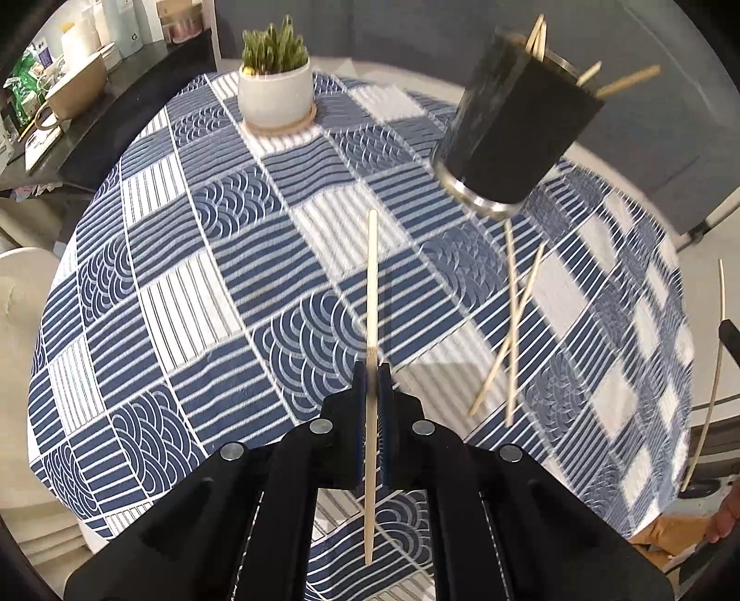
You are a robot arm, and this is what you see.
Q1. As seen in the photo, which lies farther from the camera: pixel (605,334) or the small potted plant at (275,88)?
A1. Pixel (605,334) sits farther back.

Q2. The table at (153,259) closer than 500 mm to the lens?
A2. Yes.

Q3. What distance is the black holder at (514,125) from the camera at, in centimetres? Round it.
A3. Close to 19 cm.

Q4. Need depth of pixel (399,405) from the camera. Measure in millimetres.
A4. About 90 mm.

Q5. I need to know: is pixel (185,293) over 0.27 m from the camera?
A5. No.

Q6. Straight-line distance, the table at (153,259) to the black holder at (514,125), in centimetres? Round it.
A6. About 34 cm.

